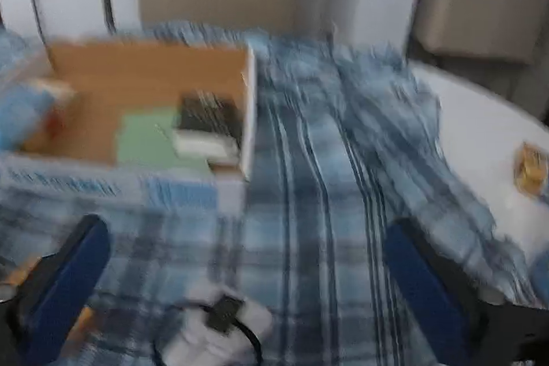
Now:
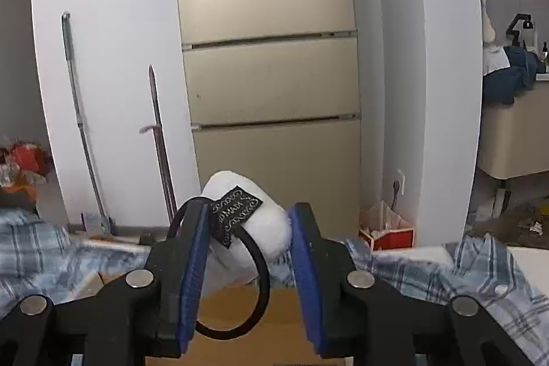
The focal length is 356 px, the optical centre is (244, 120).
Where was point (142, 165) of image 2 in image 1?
[87, 9]
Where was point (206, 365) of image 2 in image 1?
[127, 105]
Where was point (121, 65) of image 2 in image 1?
out of view
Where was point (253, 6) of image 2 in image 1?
out of view
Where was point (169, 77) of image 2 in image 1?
out of view
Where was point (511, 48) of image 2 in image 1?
out of view
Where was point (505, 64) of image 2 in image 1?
out of view
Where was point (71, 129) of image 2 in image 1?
out of view
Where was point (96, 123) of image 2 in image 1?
out of view
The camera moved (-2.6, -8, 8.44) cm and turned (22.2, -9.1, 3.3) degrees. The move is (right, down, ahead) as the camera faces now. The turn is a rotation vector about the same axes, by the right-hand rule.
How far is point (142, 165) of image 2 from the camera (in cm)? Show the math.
In image 1: (87, 9)
Lens distortion: too large to triangulate
Depth ≈ 170.5 cm
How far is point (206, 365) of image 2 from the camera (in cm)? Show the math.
In image 1: (127, 105)
Lens distortion: too large to triangulate
Depth ≈ 23.5 cm
